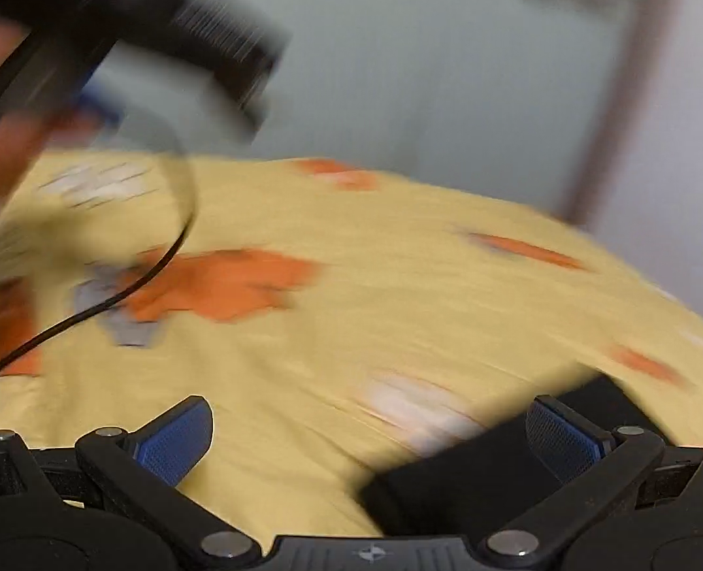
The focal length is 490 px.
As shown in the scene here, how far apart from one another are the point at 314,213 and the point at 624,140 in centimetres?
133.9

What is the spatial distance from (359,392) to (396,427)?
0.030 metres

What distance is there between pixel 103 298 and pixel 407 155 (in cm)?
86.8

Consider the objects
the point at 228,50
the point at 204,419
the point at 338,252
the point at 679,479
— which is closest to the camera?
the point at 679,479

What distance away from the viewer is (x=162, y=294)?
0.282 m

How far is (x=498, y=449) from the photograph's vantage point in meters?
0.225

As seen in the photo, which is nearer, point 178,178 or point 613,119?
point 178,178

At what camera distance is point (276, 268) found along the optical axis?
0.357 m

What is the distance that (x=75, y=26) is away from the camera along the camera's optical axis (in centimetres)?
17.3

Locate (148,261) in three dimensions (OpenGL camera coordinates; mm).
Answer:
(-138, 17, -314)

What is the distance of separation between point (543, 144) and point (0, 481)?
1.408 m

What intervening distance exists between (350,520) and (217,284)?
0.181 meters

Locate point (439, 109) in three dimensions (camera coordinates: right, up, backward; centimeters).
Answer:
(19.0, 38.6, -101.2)

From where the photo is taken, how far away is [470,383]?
0.304m

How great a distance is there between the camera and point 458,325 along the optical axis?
0.370 m

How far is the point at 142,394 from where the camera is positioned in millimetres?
209

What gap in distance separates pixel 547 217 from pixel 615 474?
0.878m

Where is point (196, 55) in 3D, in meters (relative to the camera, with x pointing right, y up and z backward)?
(-0.076, 0.111, -0.212)

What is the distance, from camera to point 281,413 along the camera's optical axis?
22.5 centimetres

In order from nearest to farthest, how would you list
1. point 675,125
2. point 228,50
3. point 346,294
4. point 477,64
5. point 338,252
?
point 228,50, point 346,294, point 338,252, point 477,64, point 675,125

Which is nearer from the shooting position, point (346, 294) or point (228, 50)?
point (228, 50)

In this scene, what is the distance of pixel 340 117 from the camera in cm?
90.3

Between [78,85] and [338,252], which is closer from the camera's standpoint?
[78,85]
